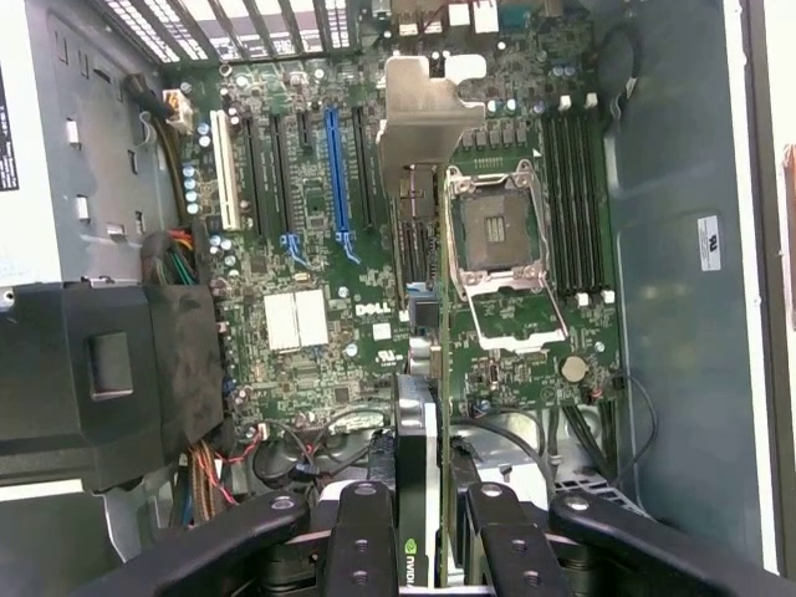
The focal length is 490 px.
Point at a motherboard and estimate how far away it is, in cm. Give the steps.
Location: (319, 266)
Endpoints: (209, 242), (606, 202)
Apparent size = √((606 − 209)² + (242 − 202)²) = 399 px
Physical size ≈ 30.4 cm
Distance from the camera = focal length × physical size / apparent size = 490 × 30.4 / 399 = 37.3 cm
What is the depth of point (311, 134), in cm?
36.7
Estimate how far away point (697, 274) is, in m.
0.280
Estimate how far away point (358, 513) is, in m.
0.097
